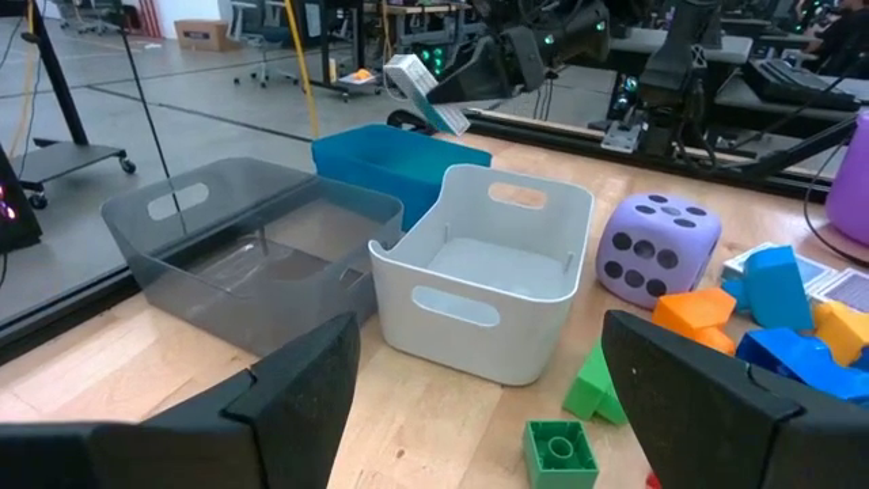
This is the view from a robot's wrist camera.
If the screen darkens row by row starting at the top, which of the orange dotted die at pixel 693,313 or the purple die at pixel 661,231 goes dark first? the purple die
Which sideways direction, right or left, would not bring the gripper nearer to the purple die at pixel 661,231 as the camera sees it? left
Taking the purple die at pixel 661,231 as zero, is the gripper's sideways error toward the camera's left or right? left
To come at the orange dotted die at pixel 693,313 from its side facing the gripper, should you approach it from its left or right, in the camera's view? left
